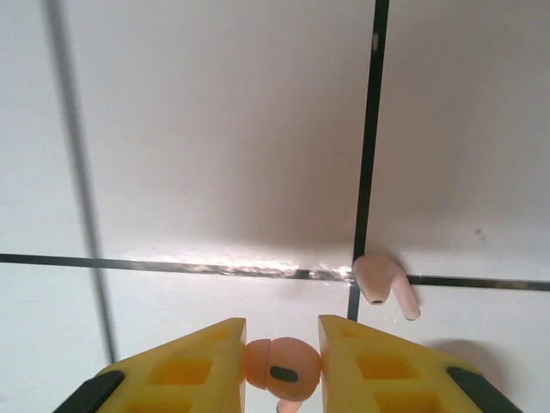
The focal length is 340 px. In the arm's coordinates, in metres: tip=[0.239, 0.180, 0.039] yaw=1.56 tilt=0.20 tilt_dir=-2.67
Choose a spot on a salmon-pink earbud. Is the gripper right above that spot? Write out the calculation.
Salmon-pink earbud: at (284, 366)
Going straight down, the gripper lands at: (289, 277)
Gap right in the picture ≈ 0.001 m
Gap up in the picture ≈ -0.009 m
Picture right, in the arm's axes = (cos(yaw), sin(yaw)) = (cos(1.56), sin(1.56)) = (0.011, 1.000)
Picture up, in the arm's axes = (-sin(yaw), cos(yaw)) = (-1.000, 0.011)
Move = gap right × picture right + gap up × picture up = 0.001 × (0.011, 1.000) + (-0.009) × (-1.000, 0.011) = (0.009, 0.001) m
Target = tip + move = (0.239, 0.180) + (0.009, 0.001) = (0.248, 0.181) m
Distance to move = √(0.009² + 0.001²) = 0.009 m
Lined up (within 0.02 m)? 0.009 < 0.02, so yes
